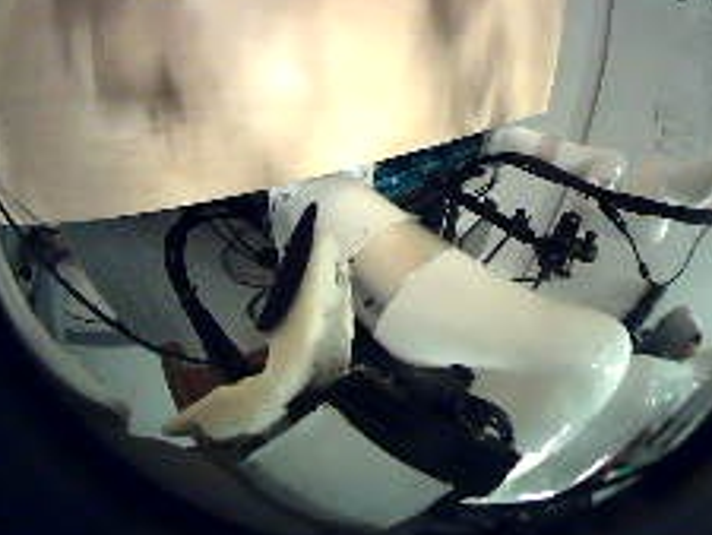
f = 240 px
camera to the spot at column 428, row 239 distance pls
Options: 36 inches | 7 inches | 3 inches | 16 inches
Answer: 7 inches
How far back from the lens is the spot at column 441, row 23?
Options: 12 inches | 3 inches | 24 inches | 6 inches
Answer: 6 inches
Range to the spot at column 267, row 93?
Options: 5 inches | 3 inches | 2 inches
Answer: 5 inches
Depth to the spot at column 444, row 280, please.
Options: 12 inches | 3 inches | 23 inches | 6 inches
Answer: 6 inches
